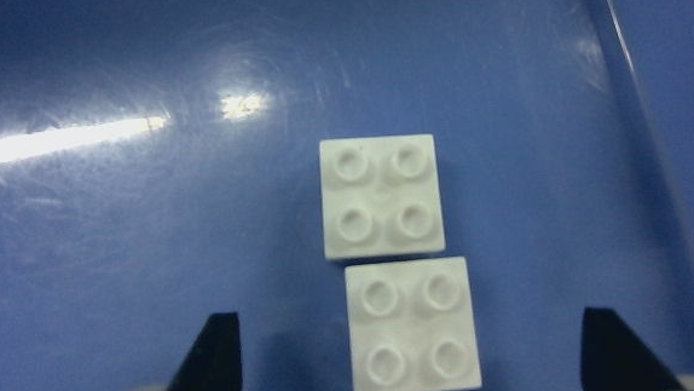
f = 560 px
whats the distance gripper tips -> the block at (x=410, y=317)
0.7 in

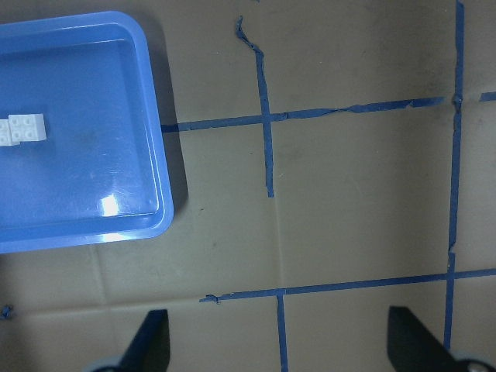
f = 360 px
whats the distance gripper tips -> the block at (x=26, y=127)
16.1 in

